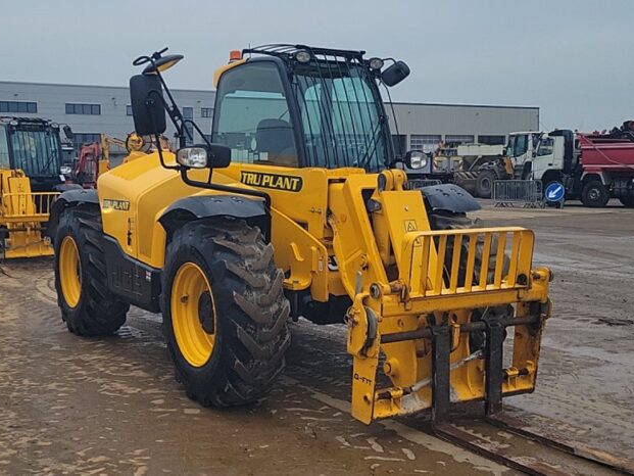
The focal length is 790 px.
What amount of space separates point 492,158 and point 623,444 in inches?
1154

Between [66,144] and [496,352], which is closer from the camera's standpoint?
[496,352]

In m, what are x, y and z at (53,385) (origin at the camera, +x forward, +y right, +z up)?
(5.85, -1.95, -1.09)

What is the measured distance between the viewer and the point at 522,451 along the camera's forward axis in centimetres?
443

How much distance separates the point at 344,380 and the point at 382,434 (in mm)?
1228

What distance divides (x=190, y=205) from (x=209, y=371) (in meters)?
1.09

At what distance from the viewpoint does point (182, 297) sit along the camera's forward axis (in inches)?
218

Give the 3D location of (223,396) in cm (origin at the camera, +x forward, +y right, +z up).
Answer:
(505, -60, -101)

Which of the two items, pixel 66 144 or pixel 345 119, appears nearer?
pixel 345 119

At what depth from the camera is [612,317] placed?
27.7ft

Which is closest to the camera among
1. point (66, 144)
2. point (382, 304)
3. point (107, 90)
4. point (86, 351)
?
point (382, 304)

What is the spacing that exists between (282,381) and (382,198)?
1714 mm

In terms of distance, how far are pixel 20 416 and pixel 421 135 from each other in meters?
58.7

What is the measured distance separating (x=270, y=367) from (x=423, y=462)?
1095 mm

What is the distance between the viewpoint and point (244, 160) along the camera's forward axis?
19.8ft

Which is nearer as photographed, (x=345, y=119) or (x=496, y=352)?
(x=496, y=352)

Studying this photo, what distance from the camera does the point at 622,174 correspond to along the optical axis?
26208 mm

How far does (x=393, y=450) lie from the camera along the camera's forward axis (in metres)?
4.48

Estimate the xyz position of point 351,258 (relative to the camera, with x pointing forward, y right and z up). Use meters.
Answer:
(5.16, 0.23, -0.14)

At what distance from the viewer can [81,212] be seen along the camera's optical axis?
7.80 meters

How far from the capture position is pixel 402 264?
4521 mm

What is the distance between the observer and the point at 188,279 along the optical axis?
5499 millimetres

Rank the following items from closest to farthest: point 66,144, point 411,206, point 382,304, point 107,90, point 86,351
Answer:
point 382,304 → point 411,206 → point 86,351 → point 66,144 → point 107,90
